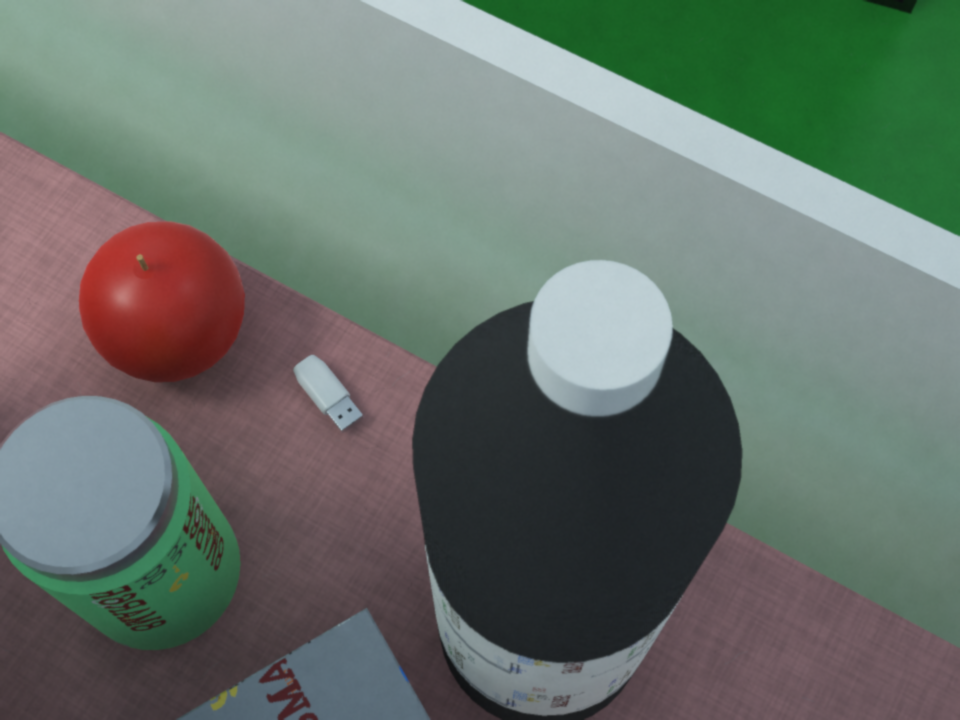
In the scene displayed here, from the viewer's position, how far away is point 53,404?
1.527 feet

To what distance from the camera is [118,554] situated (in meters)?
0.444

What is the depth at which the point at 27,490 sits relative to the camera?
0.453 metres

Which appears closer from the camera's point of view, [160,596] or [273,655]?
[160,596]

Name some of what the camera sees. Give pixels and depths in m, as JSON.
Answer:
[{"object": "jar", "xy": [115, 523], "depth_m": 0.448}]

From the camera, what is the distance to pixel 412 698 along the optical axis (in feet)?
1.596

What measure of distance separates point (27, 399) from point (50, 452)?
0.160 m

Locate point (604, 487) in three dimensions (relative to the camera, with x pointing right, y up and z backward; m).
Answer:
(0.029, -0.030, -0.307)

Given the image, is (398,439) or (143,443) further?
(398,439)

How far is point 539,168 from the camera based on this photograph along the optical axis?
568 millimetres

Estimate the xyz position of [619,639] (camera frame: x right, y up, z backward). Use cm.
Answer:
(4.1, -8.1, -38.4)

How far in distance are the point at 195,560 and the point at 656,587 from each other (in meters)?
0.222

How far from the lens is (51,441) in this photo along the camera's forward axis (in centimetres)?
45.9

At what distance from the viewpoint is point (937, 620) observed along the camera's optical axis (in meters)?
0.766

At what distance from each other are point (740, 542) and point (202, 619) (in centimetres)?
23.3

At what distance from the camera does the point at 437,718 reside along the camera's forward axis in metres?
0.550

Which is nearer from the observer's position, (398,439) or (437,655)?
(437,655)

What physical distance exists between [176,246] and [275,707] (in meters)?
0.201
